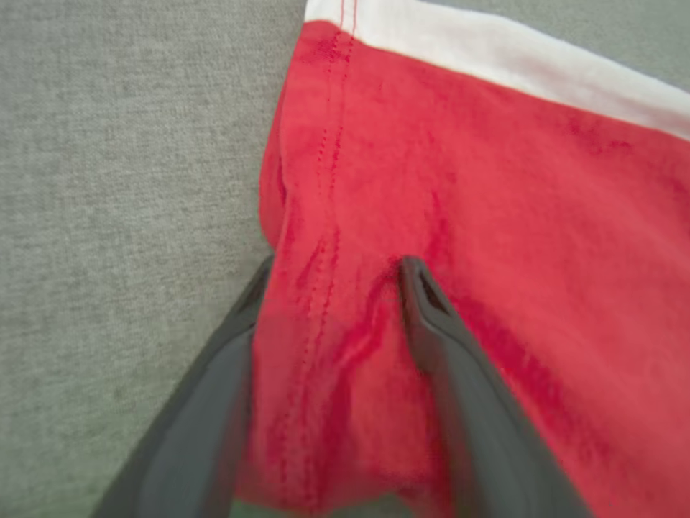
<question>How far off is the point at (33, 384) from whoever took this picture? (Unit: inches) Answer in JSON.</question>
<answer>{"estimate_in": 2.8}</answer>
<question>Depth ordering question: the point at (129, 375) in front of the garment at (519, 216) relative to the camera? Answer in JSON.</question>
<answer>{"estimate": true}</answer>
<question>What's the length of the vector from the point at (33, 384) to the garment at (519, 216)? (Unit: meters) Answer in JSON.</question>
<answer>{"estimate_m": 0.134}</answer>
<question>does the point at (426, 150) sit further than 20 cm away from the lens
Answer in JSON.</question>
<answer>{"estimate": false}</answer>
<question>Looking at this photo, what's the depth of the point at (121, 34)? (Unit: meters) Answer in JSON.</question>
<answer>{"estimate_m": 0.101}</answer>
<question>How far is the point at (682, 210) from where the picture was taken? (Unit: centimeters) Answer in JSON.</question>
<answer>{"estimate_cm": 13.0}</answer>
